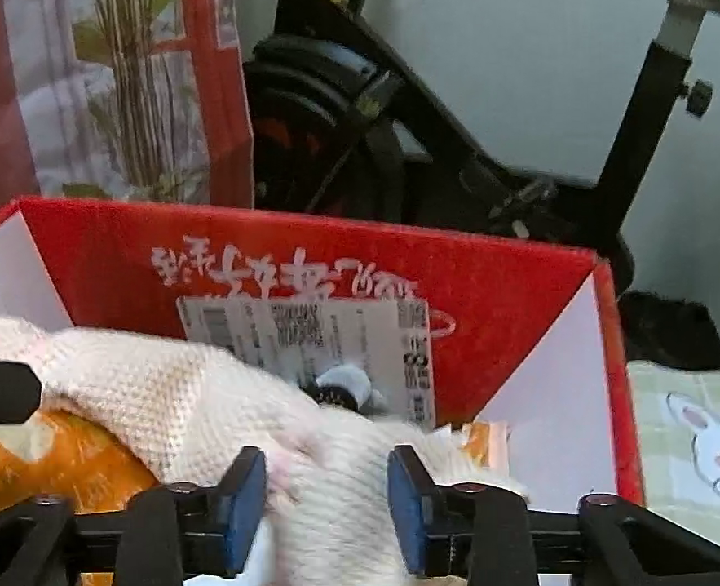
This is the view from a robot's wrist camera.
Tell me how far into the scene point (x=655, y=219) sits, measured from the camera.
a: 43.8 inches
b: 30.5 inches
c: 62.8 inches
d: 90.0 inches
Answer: a
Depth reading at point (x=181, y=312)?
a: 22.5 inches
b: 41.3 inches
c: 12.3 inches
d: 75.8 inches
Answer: c
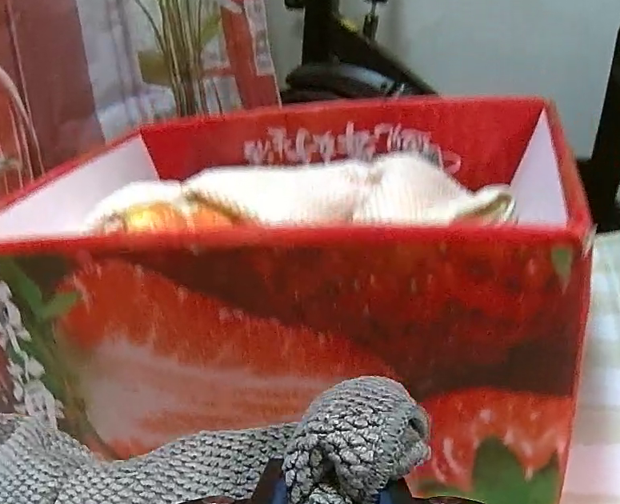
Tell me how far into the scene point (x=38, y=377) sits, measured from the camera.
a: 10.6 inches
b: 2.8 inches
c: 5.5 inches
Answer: a
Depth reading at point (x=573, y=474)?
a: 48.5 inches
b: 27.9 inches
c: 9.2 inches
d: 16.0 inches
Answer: c
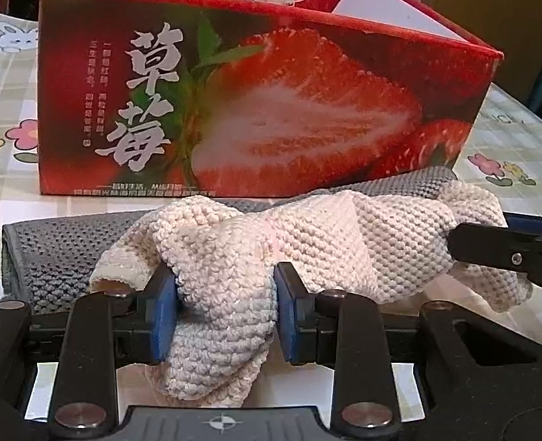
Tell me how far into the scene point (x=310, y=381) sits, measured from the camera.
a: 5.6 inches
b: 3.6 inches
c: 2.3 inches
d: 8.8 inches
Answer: d
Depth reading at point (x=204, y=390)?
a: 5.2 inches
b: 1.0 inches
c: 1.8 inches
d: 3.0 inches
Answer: a
